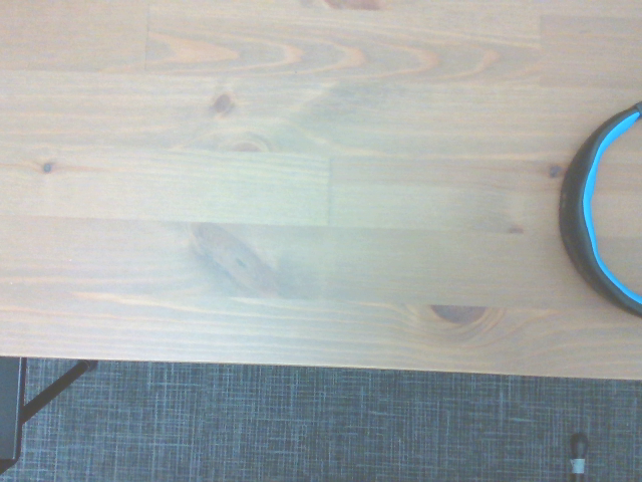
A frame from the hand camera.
The spot at 324,35 and the spot at 340,447: how much farther off is the second one?

785 millimeters

The spot at 611,237 and the spot at 309,375: how much farther off is the second one?

810 millimeters

The spot at 581,304 and the spot at 492,415: how much farther off is the second one?

809 millimeters

Checking: how far is the spot at 282,208 from my camera right now?

377 millimeters

What's the as-the-crow-flies distance from the spot at 581,304 to the spot at 492,415?

881 millimeters

So how far is the spot at 611,237 from the spot at 282,208?

202 millimeters

The spot at 309,375 to the spot at 324,35, how far?

894 millimeters

